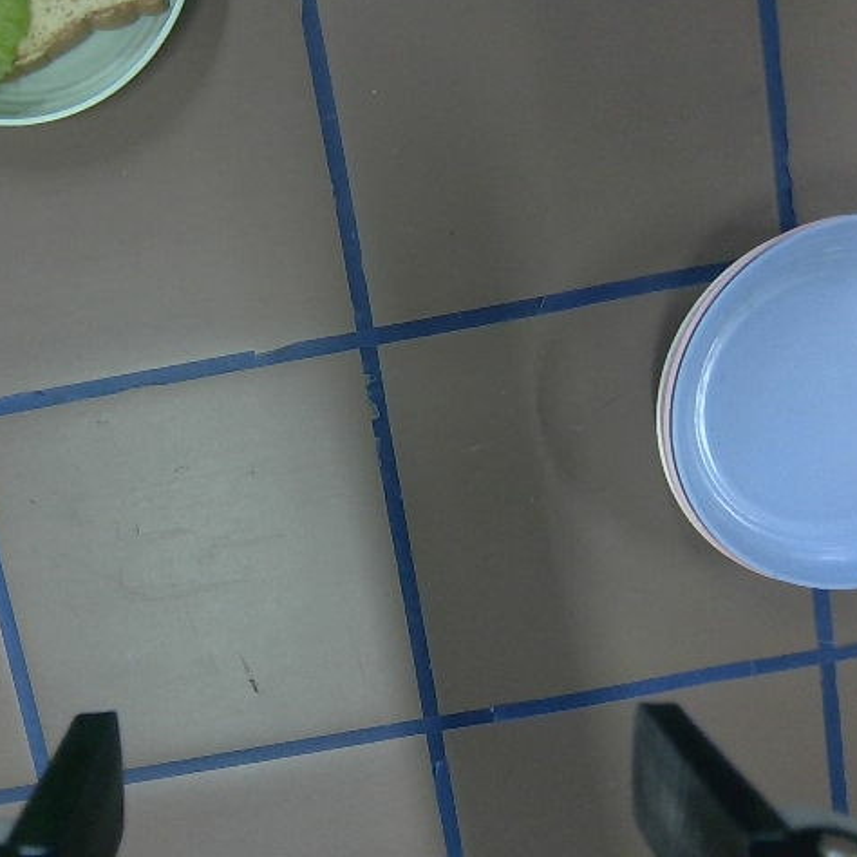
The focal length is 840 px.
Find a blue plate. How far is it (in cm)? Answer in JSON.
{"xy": [778, 378], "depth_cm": 47.1}
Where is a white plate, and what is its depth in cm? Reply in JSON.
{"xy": [111, 56], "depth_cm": 45.1}
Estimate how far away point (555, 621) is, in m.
0.504
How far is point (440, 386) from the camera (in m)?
0.483
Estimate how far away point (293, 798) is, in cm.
52.3
